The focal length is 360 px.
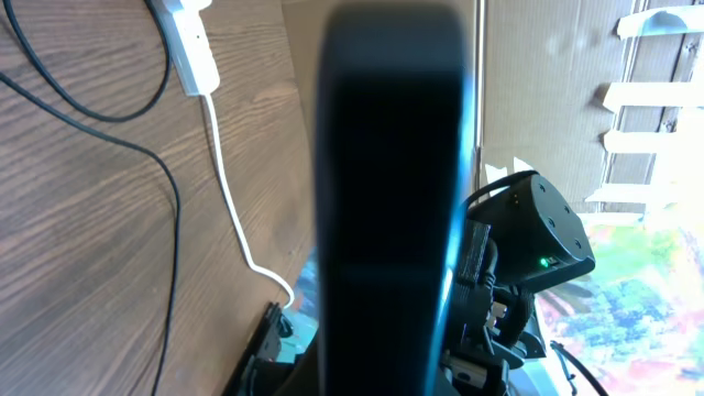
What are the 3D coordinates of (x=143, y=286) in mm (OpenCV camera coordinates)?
(-238, 100, 404)

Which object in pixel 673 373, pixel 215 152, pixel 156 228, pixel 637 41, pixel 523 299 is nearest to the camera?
pixel 523 299

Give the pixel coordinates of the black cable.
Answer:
[176, 238]

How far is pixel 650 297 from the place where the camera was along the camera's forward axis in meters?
1.05

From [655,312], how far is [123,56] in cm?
144.7

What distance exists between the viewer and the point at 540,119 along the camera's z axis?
2.819ft

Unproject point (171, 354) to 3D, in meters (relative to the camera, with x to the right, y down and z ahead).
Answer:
(-0.226, 0.194, 0.442)

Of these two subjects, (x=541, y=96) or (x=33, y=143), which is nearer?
(x=33, y=143)

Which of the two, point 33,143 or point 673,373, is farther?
point 673,373

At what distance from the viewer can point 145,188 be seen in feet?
1.35

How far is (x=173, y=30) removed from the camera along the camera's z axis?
0.44 metres

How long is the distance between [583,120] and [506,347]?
794 millimetres

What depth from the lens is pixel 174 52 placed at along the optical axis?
455 mm

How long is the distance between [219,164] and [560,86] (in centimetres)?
76.3

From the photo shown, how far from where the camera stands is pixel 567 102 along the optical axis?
832mm

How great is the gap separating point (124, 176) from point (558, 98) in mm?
878

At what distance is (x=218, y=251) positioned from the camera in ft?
1.80

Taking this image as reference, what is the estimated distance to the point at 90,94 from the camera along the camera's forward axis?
0.35 meters
